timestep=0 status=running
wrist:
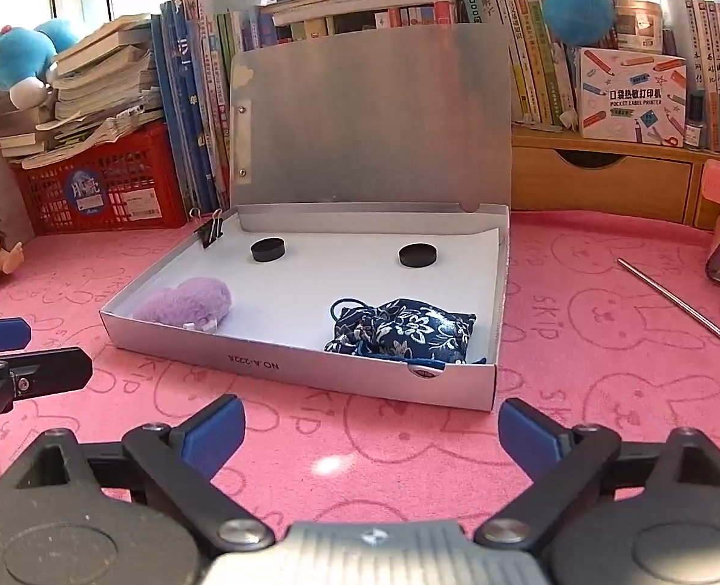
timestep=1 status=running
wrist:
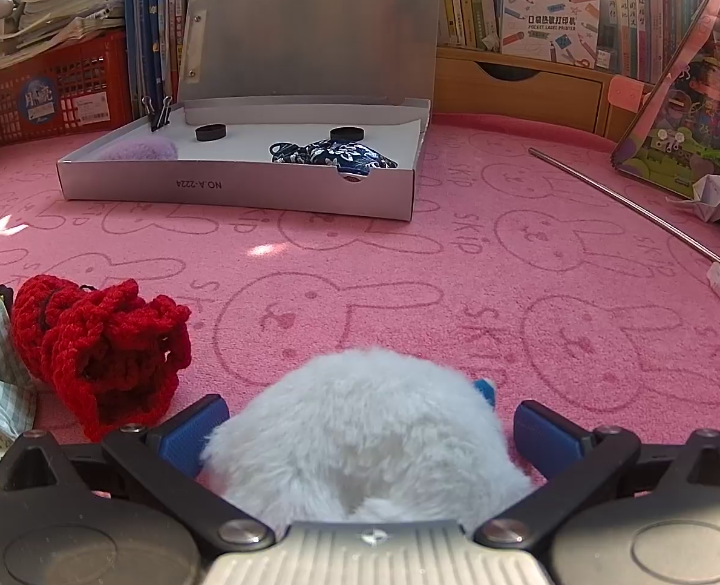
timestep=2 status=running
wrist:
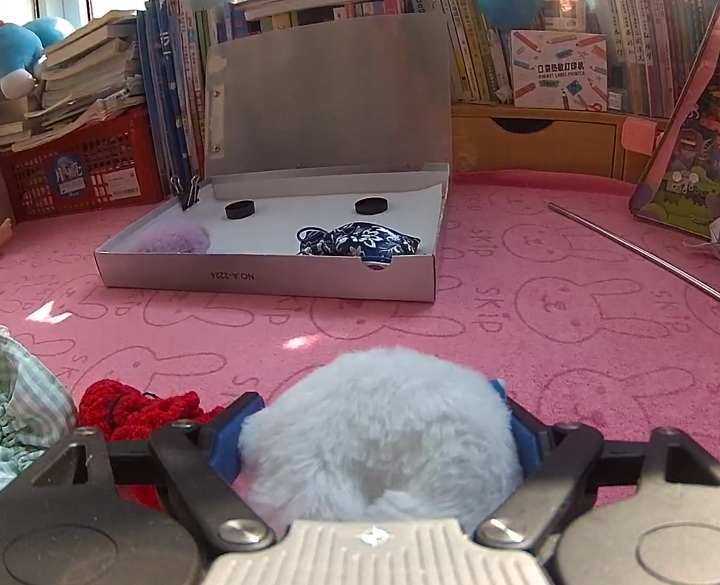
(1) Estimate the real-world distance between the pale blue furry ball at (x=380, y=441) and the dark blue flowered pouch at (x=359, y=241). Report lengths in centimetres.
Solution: 22.5 centimeters
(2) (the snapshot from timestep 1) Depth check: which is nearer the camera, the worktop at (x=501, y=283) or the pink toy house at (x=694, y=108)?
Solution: the worktop
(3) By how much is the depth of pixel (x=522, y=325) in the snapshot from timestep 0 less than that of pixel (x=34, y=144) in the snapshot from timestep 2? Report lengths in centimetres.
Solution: 18.7 centimeters
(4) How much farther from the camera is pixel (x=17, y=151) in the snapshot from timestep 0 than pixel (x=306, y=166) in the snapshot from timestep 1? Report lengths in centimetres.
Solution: 28.9 centimeters
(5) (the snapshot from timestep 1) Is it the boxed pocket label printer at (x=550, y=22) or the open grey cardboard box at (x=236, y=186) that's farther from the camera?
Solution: the boxed pocket label printer
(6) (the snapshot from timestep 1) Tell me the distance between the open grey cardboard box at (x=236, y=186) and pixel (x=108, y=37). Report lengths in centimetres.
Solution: 40.2 centimeters
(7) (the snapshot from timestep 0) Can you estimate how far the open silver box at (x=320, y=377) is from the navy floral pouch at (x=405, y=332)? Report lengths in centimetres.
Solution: 5.7 centimeters
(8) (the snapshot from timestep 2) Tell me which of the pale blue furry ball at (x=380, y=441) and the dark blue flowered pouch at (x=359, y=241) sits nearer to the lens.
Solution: the pale blue furry ball
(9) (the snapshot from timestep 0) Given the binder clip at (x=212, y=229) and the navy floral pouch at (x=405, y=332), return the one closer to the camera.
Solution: the navy floral pouch
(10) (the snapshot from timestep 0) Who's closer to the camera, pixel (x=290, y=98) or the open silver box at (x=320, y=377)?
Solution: the open silver box at (x=320, y=377)
